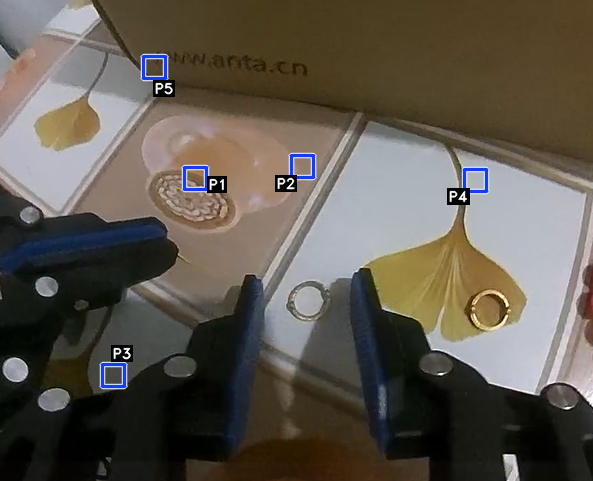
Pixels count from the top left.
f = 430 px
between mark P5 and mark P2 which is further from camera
mark P5
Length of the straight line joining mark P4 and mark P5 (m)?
around 0.147m
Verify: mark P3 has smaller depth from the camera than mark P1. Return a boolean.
true
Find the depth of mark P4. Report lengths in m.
around 0.136m
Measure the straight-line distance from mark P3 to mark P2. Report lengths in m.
around 0.102m
